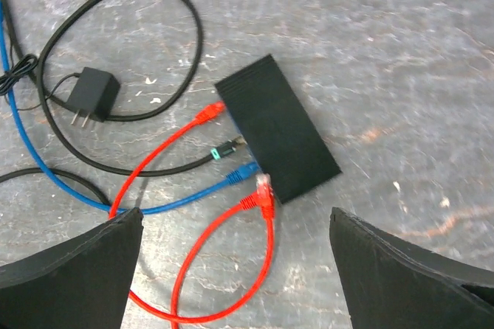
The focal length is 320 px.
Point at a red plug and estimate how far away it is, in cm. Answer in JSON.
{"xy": [212, 111], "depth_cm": 32.8}
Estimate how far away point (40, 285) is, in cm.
7.3
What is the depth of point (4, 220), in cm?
35.4
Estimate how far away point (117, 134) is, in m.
0.353
